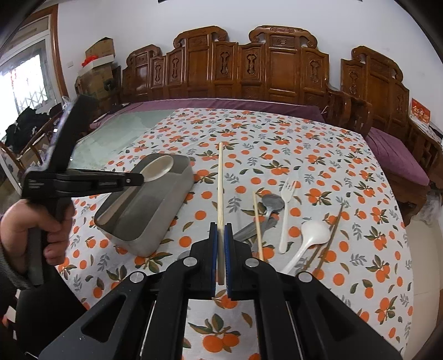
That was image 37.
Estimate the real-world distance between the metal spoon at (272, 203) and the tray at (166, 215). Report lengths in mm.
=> 186
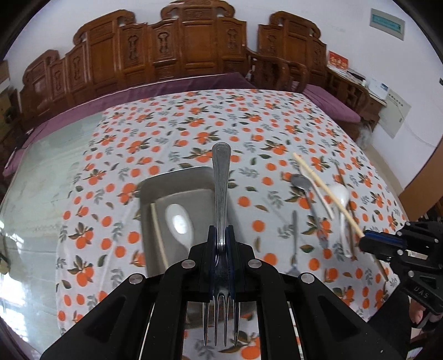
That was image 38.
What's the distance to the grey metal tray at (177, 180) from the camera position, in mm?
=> 263
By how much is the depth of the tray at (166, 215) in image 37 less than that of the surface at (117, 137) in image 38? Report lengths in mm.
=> 115
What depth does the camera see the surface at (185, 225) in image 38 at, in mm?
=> 231
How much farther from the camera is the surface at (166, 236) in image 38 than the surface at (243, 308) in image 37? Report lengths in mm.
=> 60
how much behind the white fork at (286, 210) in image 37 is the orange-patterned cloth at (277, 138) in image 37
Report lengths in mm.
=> 192
